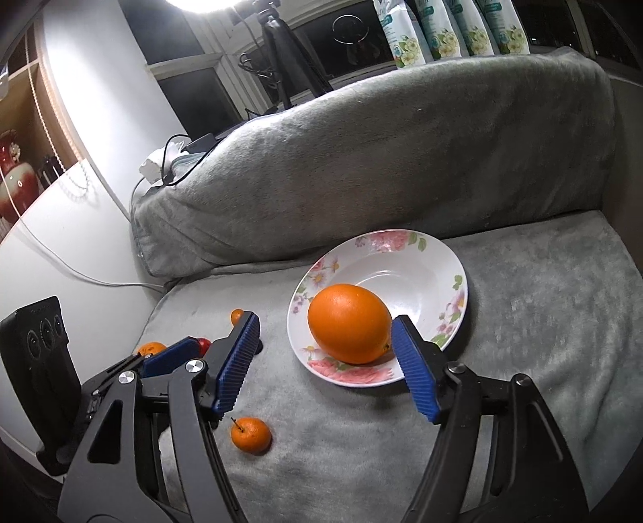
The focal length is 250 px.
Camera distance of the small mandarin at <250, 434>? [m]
0.168m
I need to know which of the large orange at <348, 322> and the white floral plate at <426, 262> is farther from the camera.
the white floral plate
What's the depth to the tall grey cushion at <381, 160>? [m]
0.230m
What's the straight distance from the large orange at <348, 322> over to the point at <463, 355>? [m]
0.105m
